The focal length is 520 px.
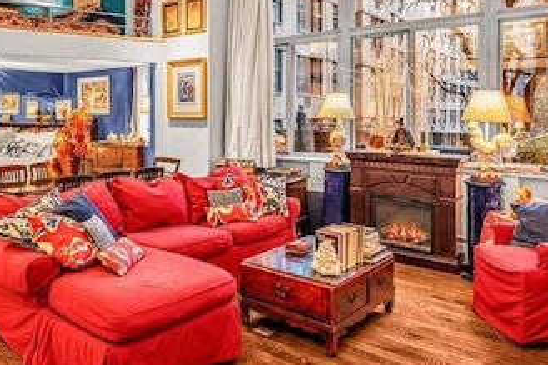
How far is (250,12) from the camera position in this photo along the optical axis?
20.4 feet

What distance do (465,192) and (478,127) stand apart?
0.63m

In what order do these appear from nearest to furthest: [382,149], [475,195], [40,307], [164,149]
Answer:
[40,307], [475,195], [382,149], [164,149]

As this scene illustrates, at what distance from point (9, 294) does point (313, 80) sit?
14.8ft

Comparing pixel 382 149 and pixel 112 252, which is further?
pixel 382 149

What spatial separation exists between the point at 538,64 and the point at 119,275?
428 centimetres

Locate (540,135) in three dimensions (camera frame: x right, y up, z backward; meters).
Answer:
(2.39, 0.46, -5.19)

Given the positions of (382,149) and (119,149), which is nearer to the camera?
(382,149)

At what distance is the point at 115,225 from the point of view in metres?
3.54

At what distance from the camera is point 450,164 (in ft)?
16.4

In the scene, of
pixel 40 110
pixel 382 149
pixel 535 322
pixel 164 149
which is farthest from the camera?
pixel 40 110

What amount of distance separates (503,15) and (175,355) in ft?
14.2

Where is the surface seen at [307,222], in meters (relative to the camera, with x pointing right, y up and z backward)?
(0.35, -0.44, -6.29)

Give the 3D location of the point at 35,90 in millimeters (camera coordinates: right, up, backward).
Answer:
(-4949, 1888, -10065)

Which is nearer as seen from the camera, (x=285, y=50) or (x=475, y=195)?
(x=475, y=195)

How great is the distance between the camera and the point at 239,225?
4.22m

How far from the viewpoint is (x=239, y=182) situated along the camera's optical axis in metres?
4.44

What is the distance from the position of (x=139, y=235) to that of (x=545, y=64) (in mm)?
3941

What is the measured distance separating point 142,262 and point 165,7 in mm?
4760

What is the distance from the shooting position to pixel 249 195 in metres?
4.43

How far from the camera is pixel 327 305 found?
127 inches

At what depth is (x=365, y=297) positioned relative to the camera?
142 inches

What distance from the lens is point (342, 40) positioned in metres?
6.06
